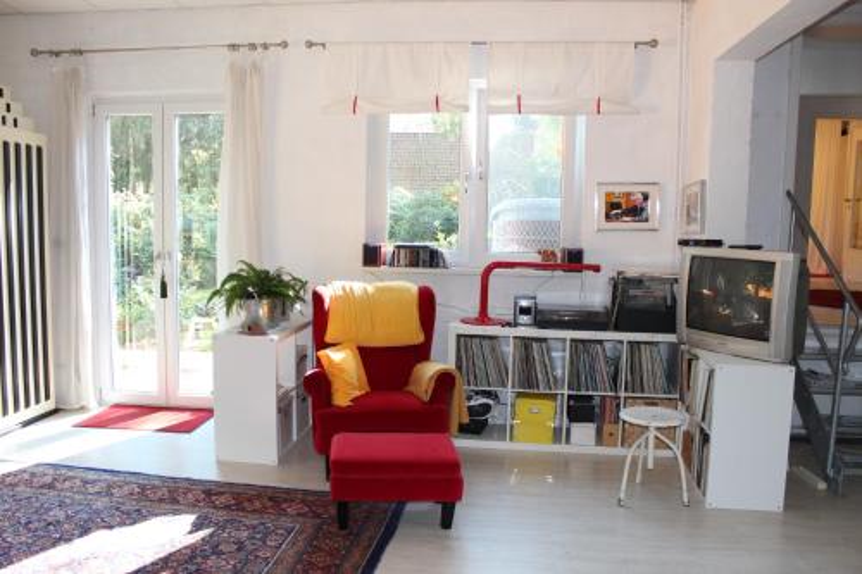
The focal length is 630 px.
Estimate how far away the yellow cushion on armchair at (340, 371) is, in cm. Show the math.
Opposite edges: (331, 346), (350, 405)
Actual span ≈ 32.7 cm
Apparent span = √((350 − 331)² + (405 − 346)²) = 62 px
Depth = focal length × actual span ÷ apparent span = 630 × 32.7 ÷ 62 = 332.3 cm
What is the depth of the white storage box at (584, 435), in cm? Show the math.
Opposite edges: (569, 434), (596, 434)
Actual span ≈ 16.1 cm
Apparent span = 596 − 569 = 27 px
Depth = focal length × actual span ÷ apparent span = 630 × 16.1 ÷ 27 = 375.7 cm
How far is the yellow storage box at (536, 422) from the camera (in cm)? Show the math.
Opposite edges: (533, 393), (533, 443)
Actual span ≈ 30.1 cm
Apparent span = 443 − 393 = 50 px
Depth = focal length × actual span ÷ apparent span = 630 × 30.1 ÷ 50 = 379.3 cm
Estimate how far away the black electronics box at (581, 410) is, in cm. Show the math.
Opposite edges: (566, 408), (596, 408)
Actual span ≈ 17.6 cm
Apparent span = 596 − 566 = 30 px
Depth = focal length × actual span ÷ apparent span = 630 × 17.6 ÷ 30 = 369.6 cm
